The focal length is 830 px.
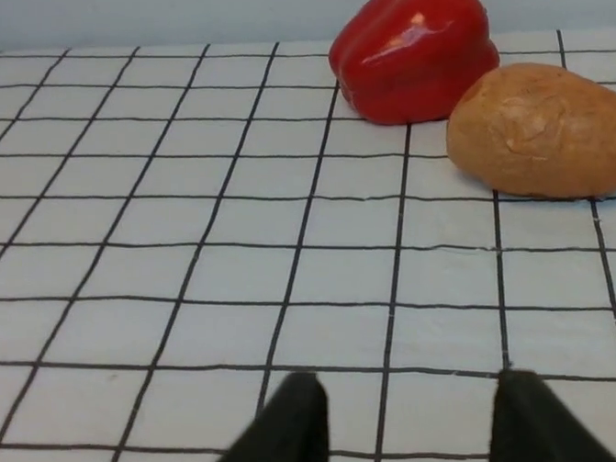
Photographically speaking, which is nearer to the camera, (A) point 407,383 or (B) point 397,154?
(A) point 407,383

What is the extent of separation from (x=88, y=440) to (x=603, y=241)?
0.762ft

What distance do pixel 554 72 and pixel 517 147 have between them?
0.043 meters

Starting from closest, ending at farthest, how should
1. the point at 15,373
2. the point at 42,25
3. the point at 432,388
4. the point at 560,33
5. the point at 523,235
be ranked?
1. the point at 432,388
2. the point at 15,373
3. the point at 523,235
4. the point at 560,33
5. the point at 42,25

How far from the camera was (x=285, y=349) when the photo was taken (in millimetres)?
338

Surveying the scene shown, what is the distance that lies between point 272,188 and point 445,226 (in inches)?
3.73

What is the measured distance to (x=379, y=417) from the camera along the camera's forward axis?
1.001ft

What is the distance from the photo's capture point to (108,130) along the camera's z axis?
0.491 m

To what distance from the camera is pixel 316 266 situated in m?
0.377

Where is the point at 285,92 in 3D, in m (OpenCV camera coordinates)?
(-0.013, -0.085, 0.509)

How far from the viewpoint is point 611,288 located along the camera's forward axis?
13.56 inches

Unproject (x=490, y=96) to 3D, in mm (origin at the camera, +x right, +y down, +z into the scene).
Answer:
(85, -62, 379)

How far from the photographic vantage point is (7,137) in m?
0.495

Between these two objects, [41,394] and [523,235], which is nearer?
[41,394]

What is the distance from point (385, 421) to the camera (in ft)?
0.995

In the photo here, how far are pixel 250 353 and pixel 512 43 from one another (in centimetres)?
30.1

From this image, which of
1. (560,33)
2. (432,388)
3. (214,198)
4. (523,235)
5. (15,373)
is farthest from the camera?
(560,33)

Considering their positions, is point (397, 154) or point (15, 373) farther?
point (397, 154)

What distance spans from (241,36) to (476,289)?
30.0 cm

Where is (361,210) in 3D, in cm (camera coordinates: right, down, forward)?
(2.6, -1.0, 40.6)

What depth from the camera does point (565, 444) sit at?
9.1 centimetres

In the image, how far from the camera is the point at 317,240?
39.2cm

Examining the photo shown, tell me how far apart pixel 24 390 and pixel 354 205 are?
0.554 ft
